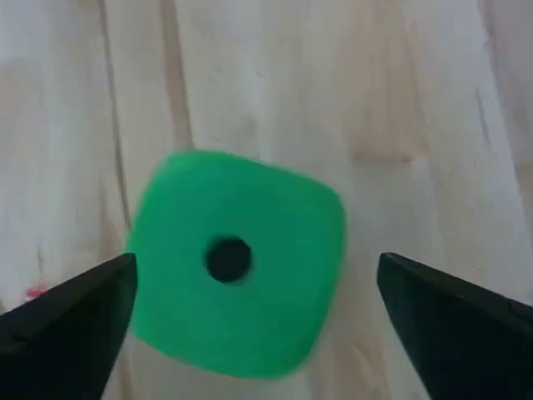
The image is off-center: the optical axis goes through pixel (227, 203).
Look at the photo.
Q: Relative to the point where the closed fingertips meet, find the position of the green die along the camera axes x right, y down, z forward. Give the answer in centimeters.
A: (-0.6, -0.7, 1.6)
